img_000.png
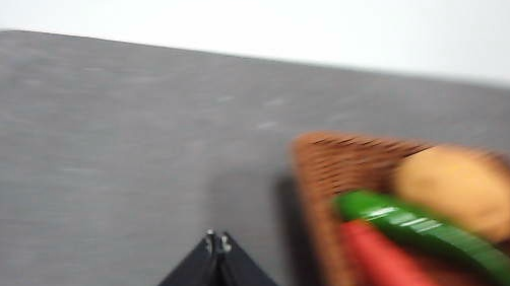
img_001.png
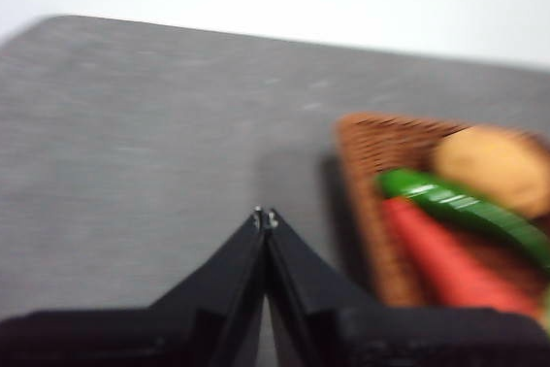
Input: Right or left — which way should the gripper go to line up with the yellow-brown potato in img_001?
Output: right
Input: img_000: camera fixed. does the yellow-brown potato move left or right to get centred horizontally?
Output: left
